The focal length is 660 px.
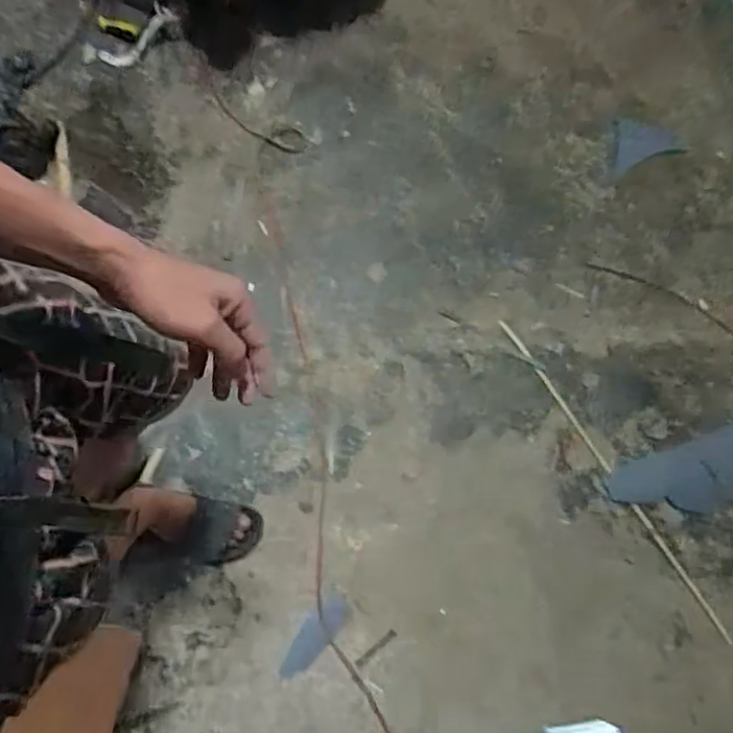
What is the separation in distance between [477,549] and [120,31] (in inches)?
54.75

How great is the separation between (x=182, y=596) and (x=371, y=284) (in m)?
0.723

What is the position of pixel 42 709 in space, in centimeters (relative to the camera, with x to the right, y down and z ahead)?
(-56.6, 59.8, 116.4)

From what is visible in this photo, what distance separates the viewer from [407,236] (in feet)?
4.778

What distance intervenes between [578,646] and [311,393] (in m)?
0.713

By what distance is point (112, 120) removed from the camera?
4.901 feet

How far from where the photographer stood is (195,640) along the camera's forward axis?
1.222 metres

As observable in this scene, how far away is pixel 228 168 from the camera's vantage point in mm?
1484

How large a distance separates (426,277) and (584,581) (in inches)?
27.51

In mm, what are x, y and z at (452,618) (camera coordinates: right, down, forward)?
(166, 487, 1280)

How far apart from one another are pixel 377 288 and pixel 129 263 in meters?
1.002

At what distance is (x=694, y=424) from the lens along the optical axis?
1397mm

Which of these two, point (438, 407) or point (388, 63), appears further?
point (388, 63)

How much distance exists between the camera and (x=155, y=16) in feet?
4.846

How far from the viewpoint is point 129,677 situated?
3.935ft

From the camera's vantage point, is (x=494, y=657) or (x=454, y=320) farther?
(x=454, y=320)

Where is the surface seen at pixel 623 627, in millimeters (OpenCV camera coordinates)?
(501, 507, 1288)

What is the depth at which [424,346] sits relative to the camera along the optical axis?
4.561 ft

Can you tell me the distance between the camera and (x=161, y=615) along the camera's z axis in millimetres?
1224

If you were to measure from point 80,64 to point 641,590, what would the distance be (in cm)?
166.0

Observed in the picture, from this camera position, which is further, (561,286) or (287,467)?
(561,286)
